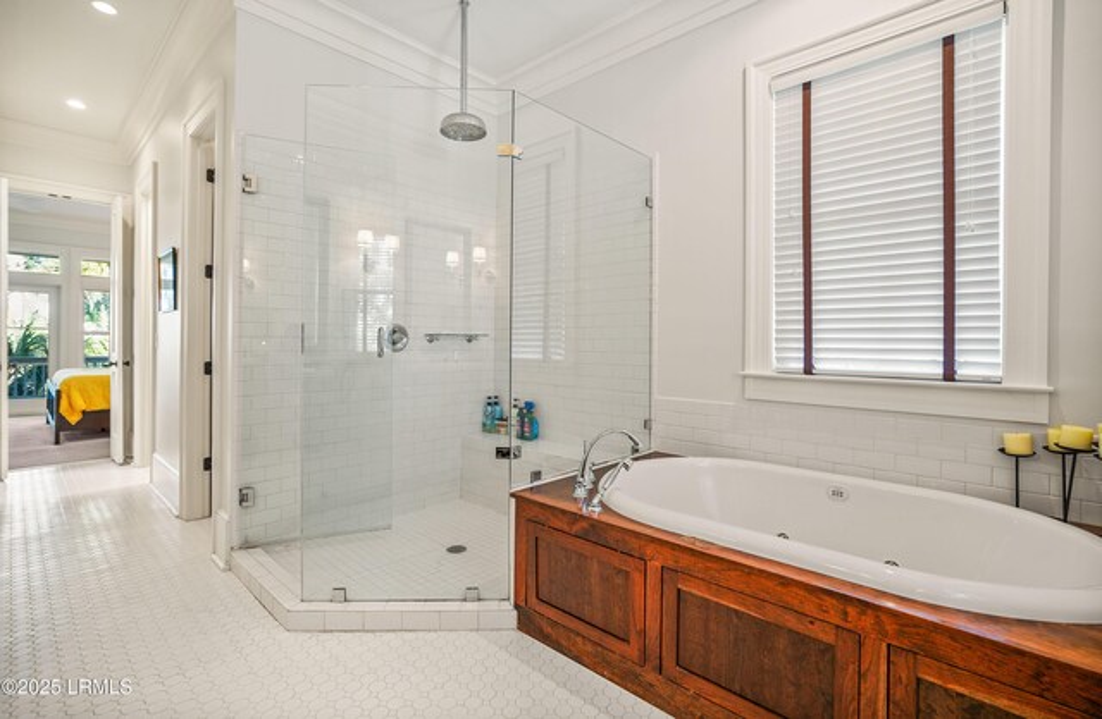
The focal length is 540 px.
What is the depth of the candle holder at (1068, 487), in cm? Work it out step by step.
Edge pixels: (1091, 449), (1064, 522)
Actual size ≈ 26.0 cm
Apparent size = √((1091 − 1064)² + (522 − 449)²) = 78 px
Distance = focal length × actual size ÷ apparent size = 540 × 26.0 ÷ 78 = 180.0 cm
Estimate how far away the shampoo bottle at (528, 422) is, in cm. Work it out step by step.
Edge pixels: (529, 399), (529, 441)
Actual size ≈ 19.8 cm
Apparent size = 441 − 399 = 42 px
Distance = focal length × actual size ÷ apparent size = 540 × 19.8 ÷ 42 = 254.6 cm
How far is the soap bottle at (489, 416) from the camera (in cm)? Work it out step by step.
Edge pixels: (492, 395), (488, 432)
Actual size ≈ 19.1 cm
Apparent size = √((492 − 488)² + (432 − 395)²) = 37 px
Distance = focal length × actual size ÷ apparent size = 540 × 19.1 ÷ 37 = 278.8 cm
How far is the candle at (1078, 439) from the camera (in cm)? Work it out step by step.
Edge pixels: (1058, 437), (1093, 437)
Actual size ≈ 11.4 cm
Apparent size = 1093 − 1058 = 35 px
Distance = focal length × actual size ÷ apparent size = 540 × 11.4 ÷ 35 = 175.9 cm
